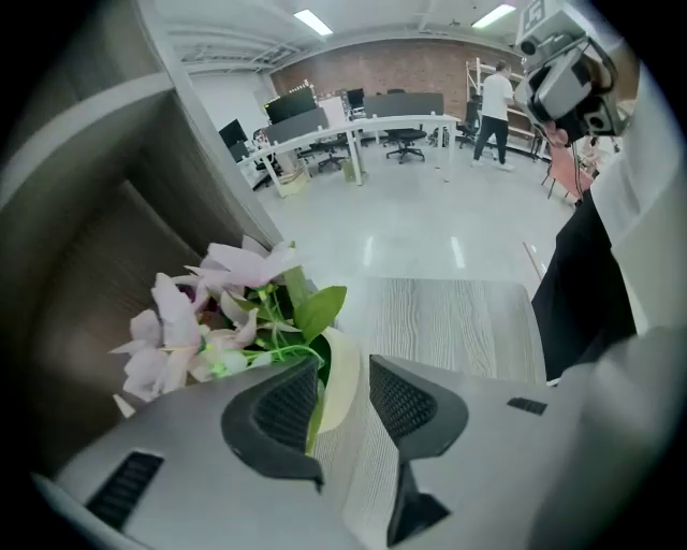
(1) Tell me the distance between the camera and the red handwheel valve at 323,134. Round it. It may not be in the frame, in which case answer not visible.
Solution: not visible
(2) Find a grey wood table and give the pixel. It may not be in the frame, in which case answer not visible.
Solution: 463,323
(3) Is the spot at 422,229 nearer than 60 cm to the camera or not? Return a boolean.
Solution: false
